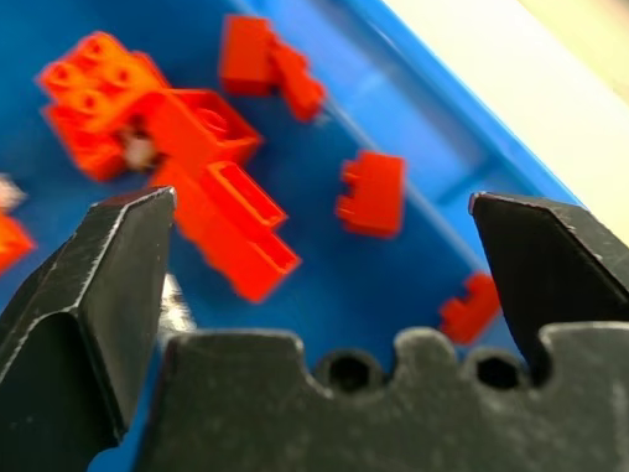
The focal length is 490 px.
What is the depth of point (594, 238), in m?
0.070
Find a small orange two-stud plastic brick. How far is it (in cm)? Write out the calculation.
Location: (372, 207)
Endpoints: (365, 235), (379, 154)
Apparent span = √((379 − 365)² + (235 − 154)²) = 82 px
Real span ≈ 3.1 cm
Distance from the camera = focal length × real span / apparent span = 490 × 3.1 / 82 = 18.5 cm
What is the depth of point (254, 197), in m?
0.172
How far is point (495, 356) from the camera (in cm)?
5.5
